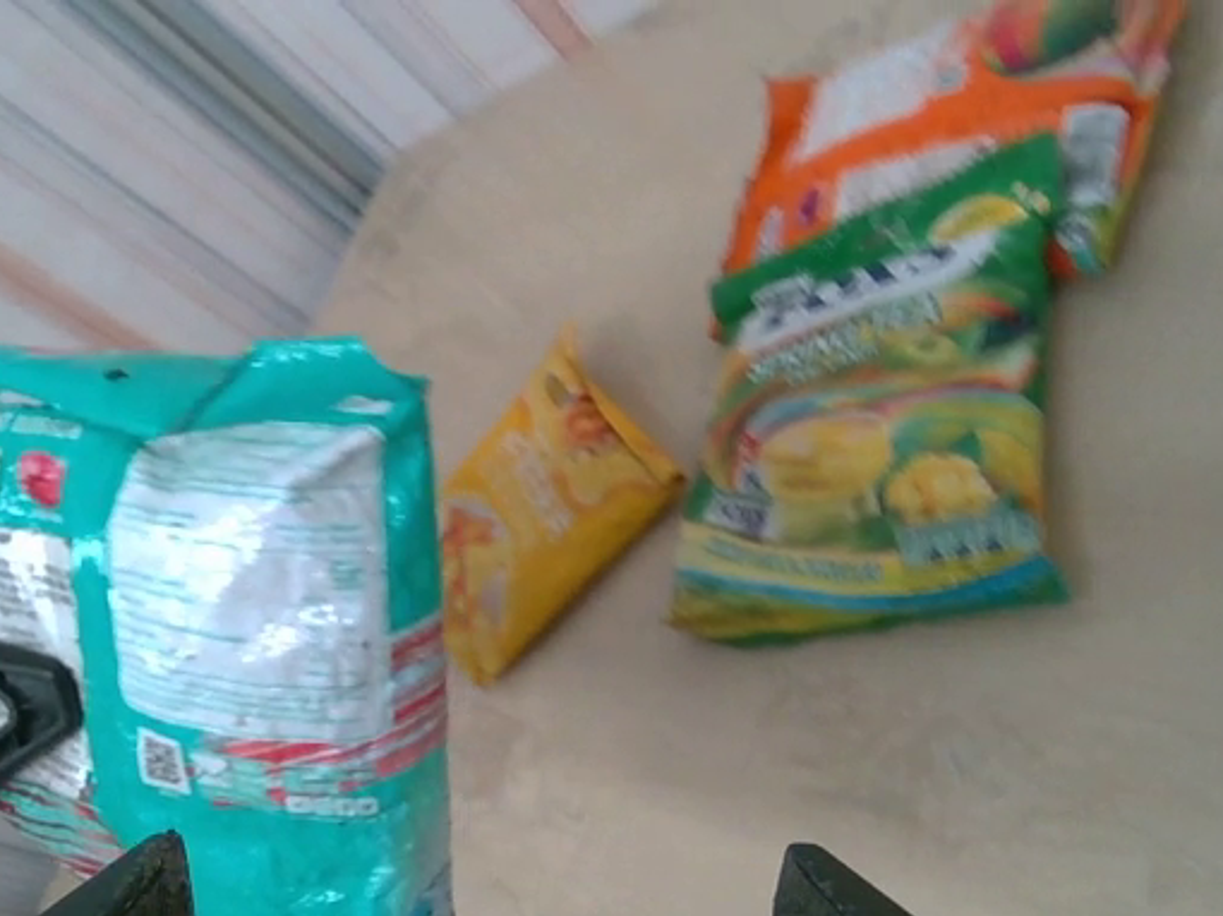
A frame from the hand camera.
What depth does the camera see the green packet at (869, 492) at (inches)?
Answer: 11.7 inches
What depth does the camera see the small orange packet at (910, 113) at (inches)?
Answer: 14.1 inches
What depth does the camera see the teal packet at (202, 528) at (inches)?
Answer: 6.2 inches
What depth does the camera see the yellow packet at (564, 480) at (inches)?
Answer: 16.8 inches
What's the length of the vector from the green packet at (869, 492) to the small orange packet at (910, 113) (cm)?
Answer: 16.7 centimetres
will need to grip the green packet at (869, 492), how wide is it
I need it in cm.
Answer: 11.4 centimetres
